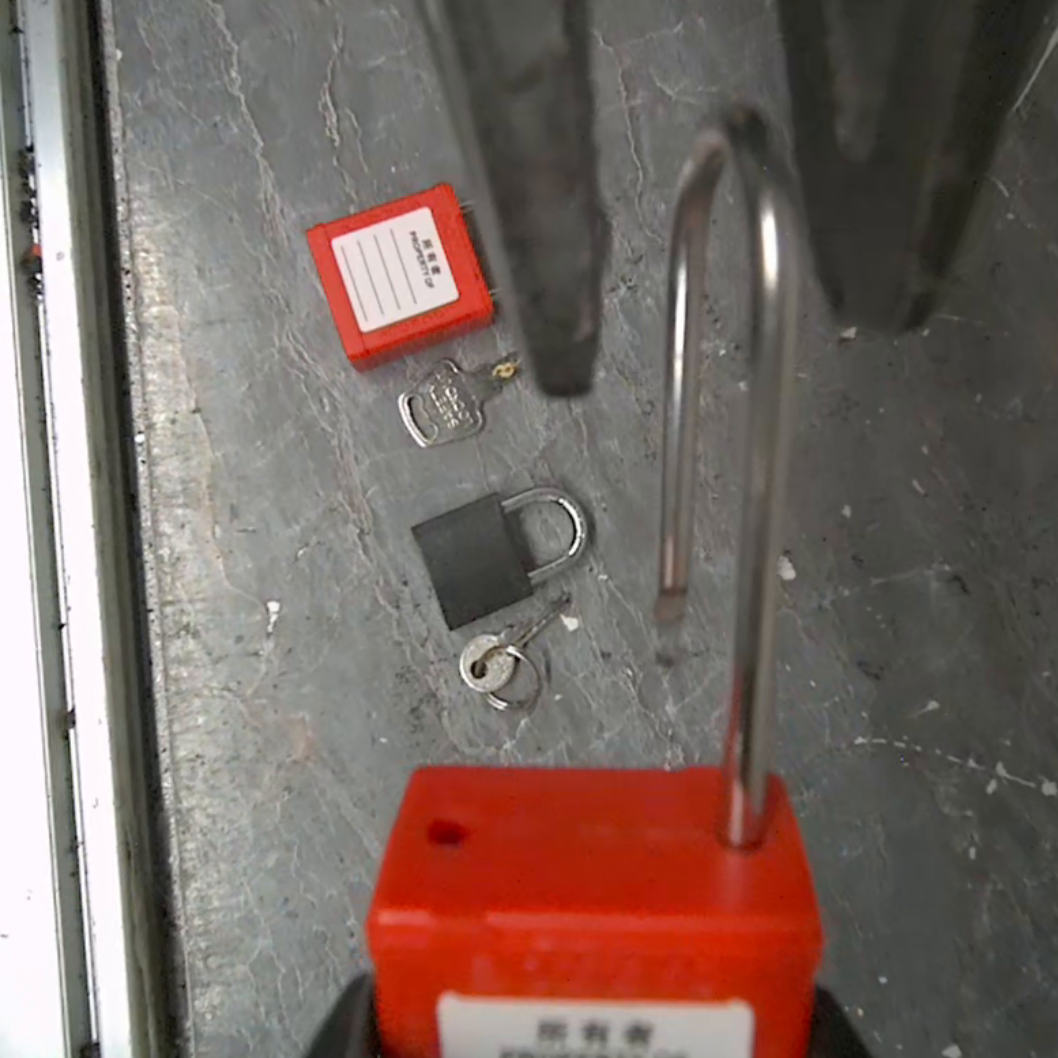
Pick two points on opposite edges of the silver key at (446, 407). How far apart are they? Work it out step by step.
Actual span ≈ 3.2 cm
Edge pixels: (414, 439), (490, 365)
Span in the image = √((490 − 414)² + (439 − 365)²) = 106 px
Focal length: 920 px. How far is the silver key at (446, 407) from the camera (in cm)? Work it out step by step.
Depth = focal length × actual span ÷ span in the image = 920 × 3.2 ÷ 106 = 27.8 cm
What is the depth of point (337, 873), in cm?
27.9
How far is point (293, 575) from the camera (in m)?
0.281
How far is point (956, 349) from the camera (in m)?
0.308
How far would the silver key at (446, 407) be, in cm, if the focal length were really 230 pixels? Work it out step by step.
Depth = focal length × actual span ÷ span in the image = 230 × 3.2 ÷ 106 = 6.9 cm
